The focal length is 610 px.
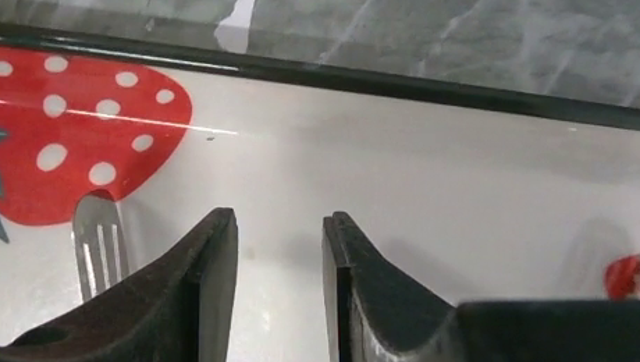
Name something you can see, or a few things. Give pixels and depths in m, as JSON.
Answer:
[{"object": "tray", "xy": [534, 102], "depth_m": 0.183}]

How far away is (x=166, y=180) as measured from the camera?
0.607 feet

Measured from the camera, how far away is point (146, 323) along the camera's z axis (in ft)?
0.26

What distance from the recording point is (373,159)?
186 mm

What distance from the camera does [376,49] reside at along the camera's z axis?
0.18 m

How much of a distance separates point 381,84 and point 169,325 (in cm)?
11.6

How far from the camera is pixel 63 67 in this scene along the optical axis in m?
0.17

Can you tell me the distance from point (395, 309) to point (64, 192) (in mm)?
135

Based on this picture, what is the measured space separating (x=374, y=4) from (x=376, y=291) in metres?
0.11

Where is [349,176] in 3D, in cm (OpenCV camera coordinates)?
(0.9, -0.2, 18.6)

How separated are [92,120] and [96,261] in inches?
1.71

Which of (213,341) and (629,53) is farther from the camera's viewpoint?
(629,53)

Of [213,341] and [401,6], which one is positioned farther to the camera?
[401,6]

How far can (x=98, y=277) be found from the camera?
0.19 metres

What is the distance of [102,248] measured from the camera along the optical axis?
186mm

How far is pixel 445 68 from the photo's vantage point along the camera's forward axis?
0.603 ft

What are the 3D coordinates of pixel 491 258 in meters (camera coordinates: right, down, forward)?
(0.053, 0.024, 0.190)
